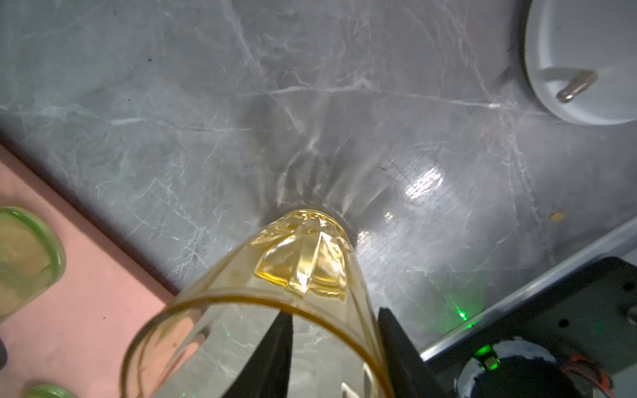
depth from camera for the white disc at (586,69)
A: 2.8 cm
B: 5.0 cm
C: 8.9 cm
C: 8.9 cm
For this image, determine the depth of pixel (406,314).
A: 9.2 cm
B: 16.0 cm
B: 16.0 cm
For this image, determine the depth of pixel (408,230).
A: 4.8 cm
B: 14.4 cm
C: 8.3 cm
D: 2.8 cm
B: 14.4 cm
